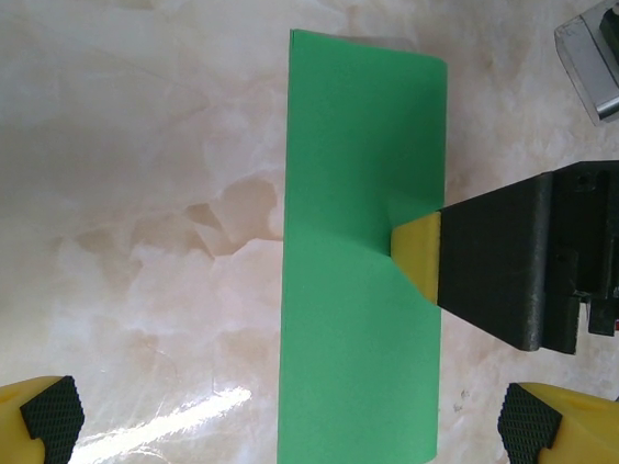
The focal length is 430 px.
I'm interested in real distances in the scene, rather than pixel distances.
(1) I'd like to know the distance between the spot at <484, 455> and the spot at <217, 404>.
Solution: 241 millimeters
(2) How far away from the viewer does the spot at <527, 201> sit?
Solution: 144 millimeters
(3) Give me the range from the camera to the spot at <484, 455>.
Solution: 310 millimeters
